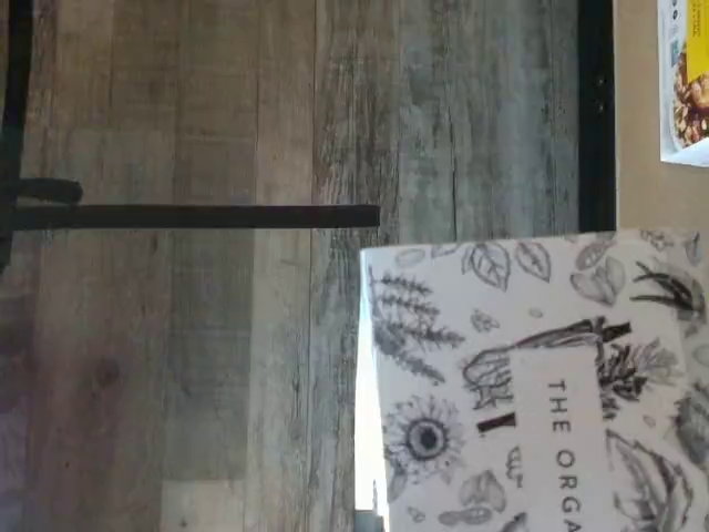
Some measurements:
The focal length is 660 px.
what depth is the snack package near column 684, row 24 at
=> Approximately 0.469 m
